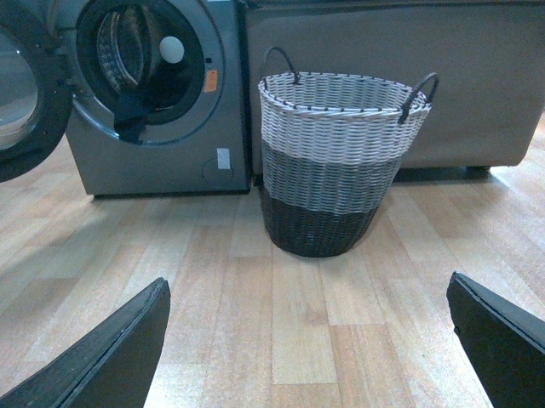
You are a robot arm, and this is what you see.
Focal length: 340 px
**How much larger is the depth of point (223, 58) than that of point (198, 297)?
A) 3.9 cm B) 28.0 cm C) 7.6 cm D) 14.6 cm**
D) 14.6 cm

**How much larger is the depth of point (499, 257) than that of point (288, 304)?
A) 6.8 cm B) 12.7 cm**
B) 12.7 cm

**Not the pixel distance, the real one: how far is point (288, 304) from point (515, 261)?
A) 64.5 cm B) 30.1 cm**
A) 64.5 cm

